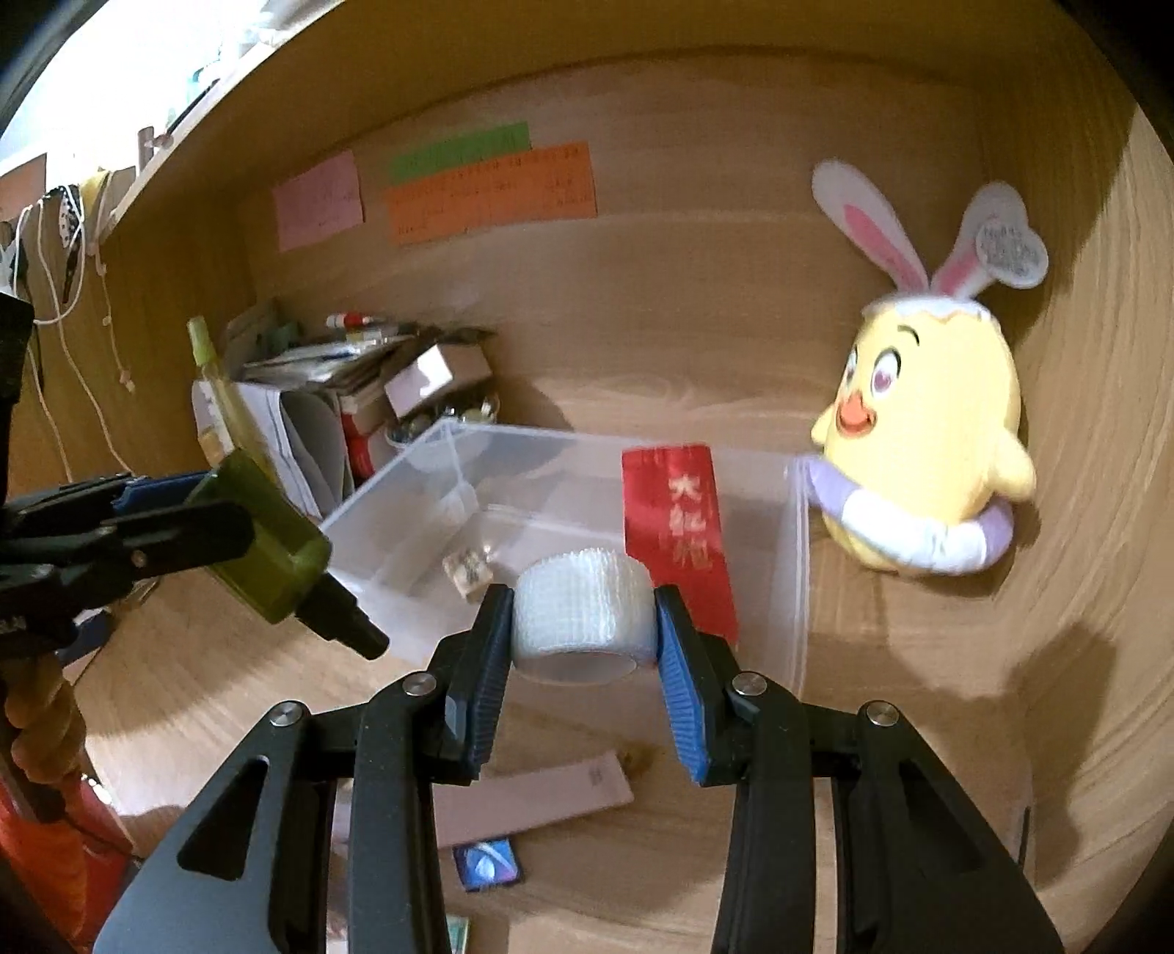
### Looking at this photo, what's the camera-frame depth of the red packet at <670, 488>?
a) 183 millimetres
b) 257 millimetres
b

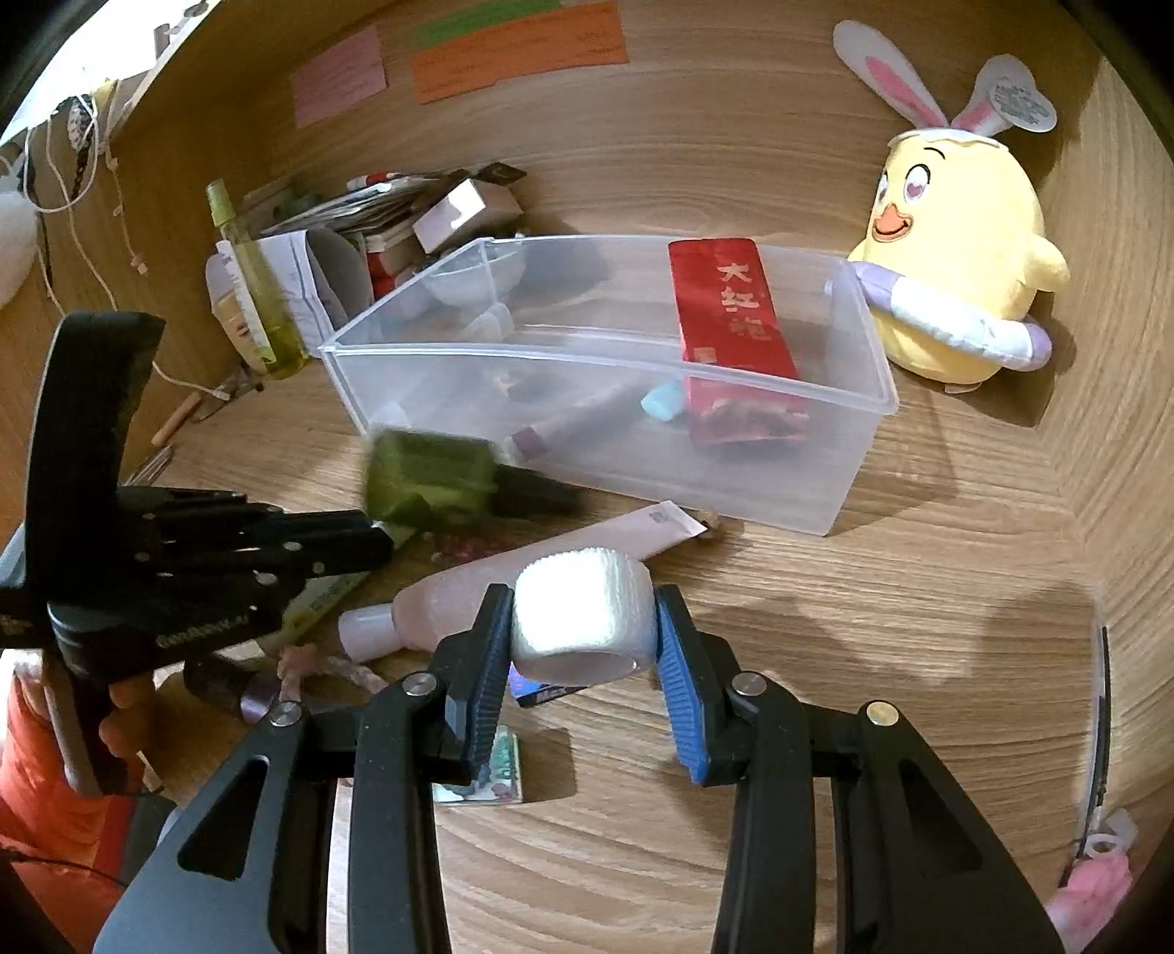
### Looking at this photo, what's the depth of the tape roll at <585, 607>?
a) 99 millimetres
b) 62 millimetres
a

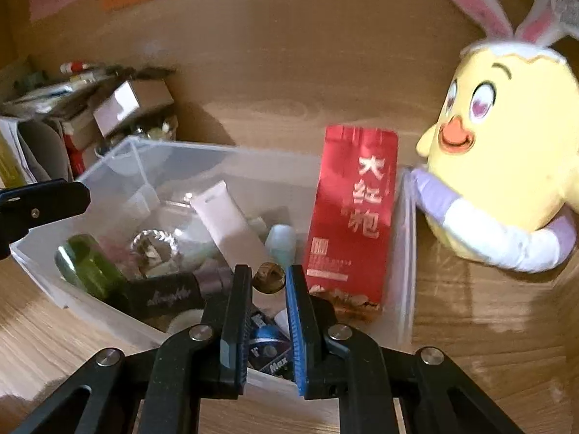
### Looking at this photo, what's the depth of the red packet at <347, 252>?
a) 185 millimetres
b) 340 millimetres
a

